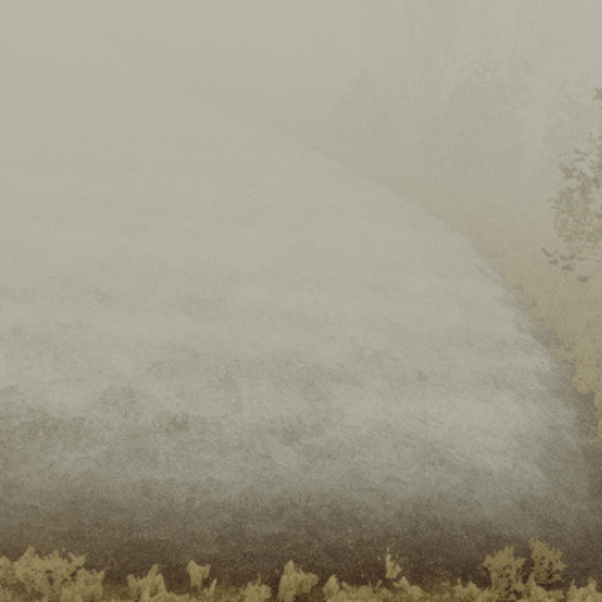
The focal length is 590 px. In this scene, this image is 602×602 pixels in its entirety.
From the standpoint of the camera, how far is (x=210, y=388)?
36.8 feet

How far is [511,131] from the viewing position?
103ft

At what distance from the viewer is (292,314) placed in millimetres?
14766

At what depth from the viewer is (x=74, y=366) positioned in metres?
11.5

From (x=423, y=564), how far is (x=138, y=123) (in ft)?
98.4

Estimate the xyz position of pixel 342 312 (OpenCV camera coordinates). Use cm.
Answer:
(114, 36, 1521)

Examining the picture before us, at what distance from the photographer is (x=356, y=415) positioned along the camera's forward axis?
10774 mm

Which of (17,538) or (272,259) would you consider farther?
(272,259)

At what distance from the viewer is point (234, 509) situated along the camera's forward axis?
324 inches

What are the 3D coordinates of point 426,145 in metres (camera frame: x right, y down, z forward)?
(6.75, -7.92, 31.33)

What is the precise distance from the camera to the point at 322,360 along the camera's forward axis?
41.6 feet

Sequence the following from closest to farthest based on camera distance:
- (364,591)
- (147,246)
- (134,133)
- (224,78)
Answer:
(364,591), (147,246), (134,133), (224,78)

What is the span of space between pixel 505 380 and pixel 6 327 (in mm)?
10211

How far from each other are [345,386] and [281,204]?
44.0 feet

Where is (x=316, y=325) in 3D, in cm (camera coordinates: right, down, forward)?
(46, 65, 1432)

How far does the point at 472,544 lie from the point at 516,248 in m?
14.8

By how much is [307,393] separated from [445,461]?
304 centimetres

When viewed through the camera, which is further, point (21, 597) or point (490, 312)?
point (490, 312)

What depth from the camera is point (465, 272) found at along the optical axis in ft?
61.3

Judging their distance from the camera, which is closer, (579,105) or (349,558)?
(349,558)

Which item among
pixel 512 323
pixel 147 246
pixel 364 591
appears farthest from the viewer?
pixel 147 246

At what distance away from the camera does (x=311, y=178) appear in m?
27.5

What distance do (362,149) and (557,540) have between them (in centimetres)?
2569
